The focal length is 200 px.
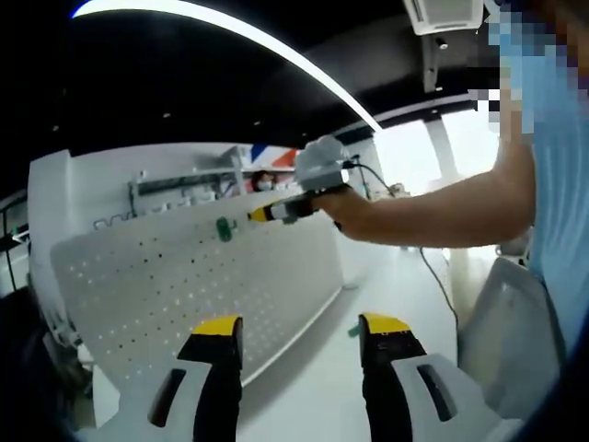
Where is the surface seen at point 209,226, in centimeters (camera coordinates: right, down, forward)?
(-15.5, 0.2, 32.0)

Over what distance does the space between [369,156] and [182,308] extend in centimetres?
579.7

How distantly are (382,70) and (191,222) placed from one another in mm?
3833

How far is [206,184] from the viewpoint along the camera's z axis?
2877 millimetres

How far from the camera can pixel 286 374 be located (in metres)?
0.320

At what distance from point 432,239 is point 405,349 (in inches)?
7.47

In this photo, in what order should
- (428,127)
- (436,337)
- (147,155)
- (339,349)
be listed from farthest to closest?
(428,127)
(147,155)
(339,349)
(436,337)

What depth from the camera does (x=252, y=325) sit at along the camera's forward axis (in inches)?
13.94

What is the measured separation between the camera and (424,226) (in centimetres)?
20.4

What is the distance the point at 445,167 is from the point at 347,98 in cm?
338.7

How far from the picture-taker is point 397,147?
4641mm

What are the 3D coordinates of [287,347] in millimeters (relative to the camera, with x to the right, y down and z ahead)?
(-24, 298, 411)

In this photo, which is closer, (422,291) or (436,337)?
(436,337)

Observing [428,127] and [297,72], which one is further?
[428,127]

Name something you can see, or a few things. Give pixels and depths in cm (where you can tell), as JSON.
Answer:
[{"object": "white perforated mounting plate", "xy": [175, 276], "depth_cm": 25.6}, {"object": "table", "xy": [313, 397]}, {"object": "white chair", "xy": [497, 322]}]

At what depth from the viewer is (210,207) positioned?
325mm

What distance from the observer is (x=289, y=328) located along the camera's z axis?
0.434 meters

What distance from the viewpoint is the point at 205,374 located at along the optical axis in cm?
5.0
